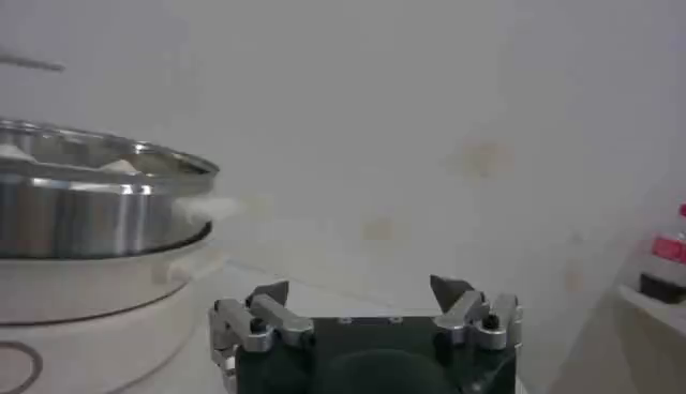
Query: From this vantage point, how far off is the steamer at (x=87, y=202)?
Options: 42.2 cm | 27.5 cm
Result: 27.5 cm
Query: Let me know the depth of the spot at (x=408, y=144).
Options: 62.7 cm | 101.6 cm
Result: 62.7 cm
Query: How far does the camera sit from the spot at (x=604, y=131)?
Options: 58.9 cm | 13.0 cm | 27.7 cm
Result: 58.9 cm
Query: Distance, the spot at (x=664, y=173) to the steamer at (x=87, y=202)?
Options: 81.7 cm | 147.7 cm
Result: 81.7 cm
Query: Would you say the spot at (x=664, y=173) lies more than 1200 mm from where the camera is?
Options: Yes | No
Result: No
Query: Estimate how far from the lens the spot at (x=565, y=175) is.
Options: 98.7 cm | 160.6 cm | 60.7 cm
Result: 60.7 cm
